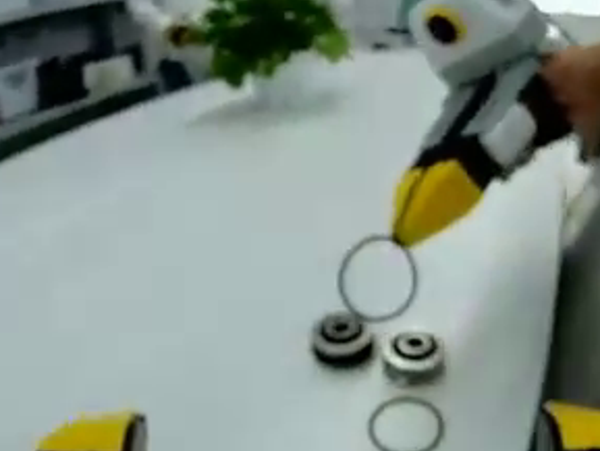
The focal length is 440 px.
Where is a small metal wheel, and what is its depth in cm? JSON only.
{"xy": [343, 339], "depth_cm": 28.3}
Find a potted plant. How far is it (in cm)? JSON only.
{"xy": [256, 28], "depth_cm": 84.7}
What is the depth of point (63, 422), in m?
0.241
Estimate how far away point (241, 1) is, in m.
0.875
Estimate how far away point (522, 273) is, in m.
0.357
